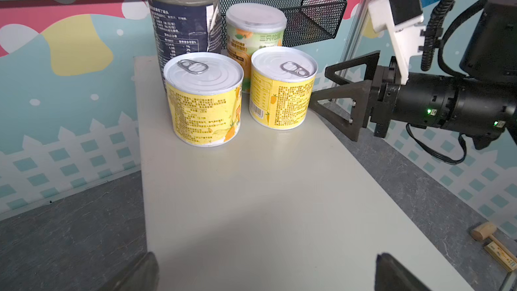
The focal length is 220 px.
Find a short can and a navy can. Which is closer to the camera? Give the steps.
Short can: pixel (257, 22), depth ≈ 25.3 cm
Navy can: pixel (182, 3), depth ≈ 20.9 cm
Comparison: 20.9 < 25.3
Closer: navy can
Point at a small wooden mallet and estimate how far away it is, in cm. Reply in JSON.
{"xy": [483, 231], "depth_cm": 58.3}
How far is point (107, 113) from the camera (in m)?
0.530
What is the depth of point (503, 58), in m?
0.195
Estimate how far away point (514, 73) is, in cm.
19.6
